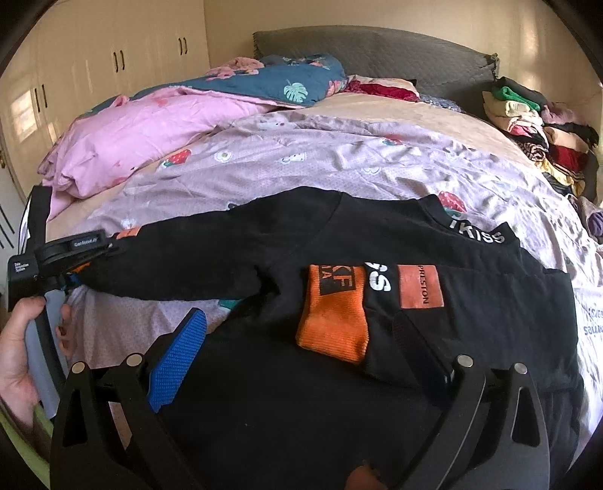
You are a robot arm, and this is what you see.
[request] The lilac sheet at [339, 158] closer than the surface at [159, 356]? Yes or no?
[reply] No
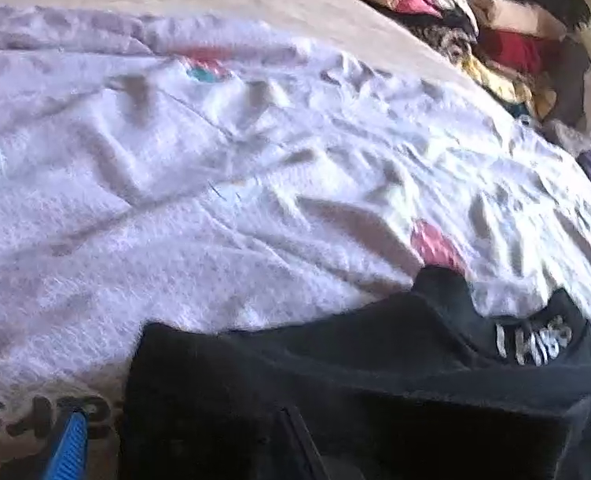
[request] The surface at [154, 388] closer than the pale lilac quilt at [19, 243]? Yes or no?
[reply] Yes
